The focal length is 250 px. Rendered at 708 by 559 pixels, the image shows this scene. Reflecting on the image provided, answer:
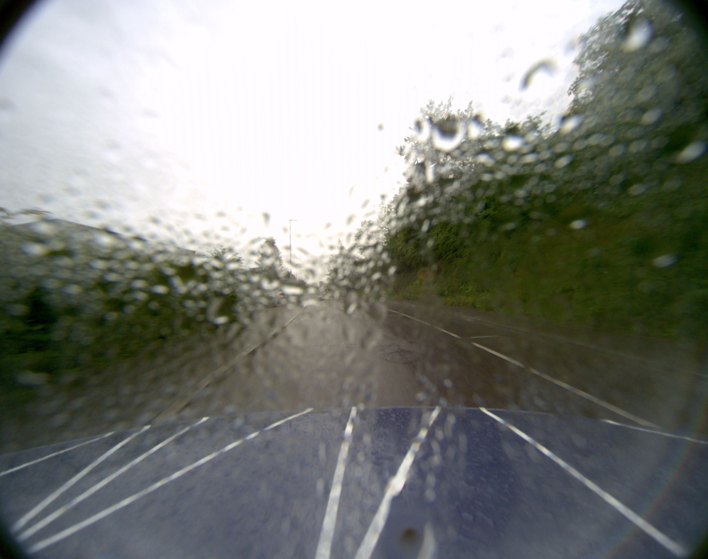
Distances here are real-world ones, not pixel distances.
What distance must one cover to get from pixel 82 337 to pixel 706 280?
10954 millimetres

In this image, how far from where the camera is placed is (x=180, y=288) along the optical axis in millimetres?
6784

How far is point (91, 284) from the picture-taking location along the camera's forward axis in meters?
4.21

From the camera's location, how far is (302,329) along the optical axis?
30.4ft

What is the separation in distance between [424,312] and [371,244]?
3236cm

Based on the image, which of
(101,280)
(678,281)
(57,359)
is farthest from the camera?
(678,281)

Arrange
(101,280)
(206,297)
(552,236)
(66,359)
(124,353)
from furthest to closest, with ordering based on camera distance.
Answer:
(552,236), (206,297), (124,353), (101,280), (66,359)

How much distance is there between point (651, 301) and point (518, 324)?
133 inches

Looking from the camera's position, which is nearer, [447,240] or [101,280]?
[101,280]

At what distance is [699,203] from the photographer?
17.8 feet

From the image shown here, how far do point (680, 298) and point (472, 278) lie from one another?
8156 mm

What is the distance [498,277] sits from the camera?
11.4 m

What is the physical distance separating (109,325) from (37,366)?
5.70 ft

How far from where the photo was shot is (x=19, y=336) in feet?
10.0

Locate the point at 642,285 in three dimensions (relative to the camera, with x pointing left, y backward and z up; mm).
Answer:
(-6132, -5319, -79)

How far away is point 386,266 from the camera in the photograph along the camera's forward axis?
95.4 feet

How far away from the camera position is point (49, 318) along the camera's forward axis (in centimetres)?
341

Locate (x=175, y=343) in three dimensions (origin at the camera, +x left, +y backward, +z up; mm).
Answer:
(4256, -5871, -1452)

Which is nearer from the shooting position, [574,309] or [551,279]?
[574,309]

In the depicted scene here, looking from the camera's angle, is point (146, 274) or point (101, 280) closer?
point (101, 280)

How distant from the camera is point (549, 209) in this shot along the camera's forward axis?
9.45 metres

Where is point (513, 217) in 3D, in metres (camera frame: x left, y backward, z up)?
(-7.37, -11.57, 3.01)

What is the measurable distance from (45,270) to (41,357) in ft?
4.02
